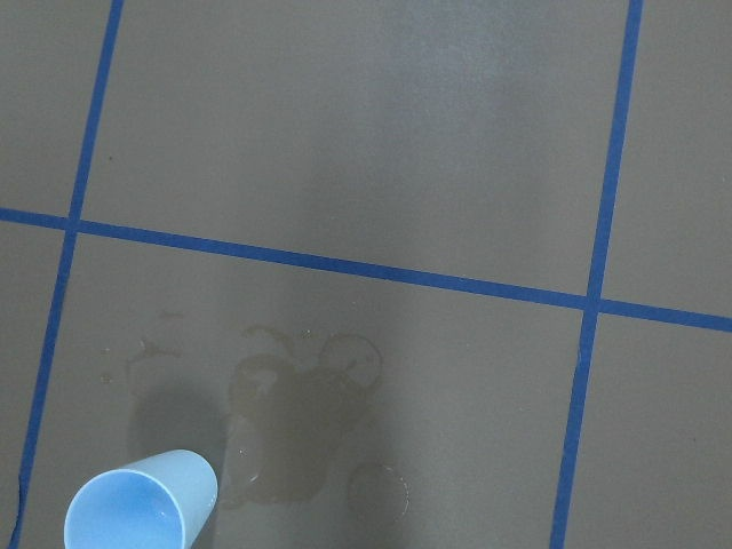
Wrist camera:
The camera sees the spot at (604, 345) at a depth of 378 mm.
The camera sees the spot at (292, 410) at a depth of 394 mm.
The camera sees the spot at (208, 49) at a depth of 412 mm.
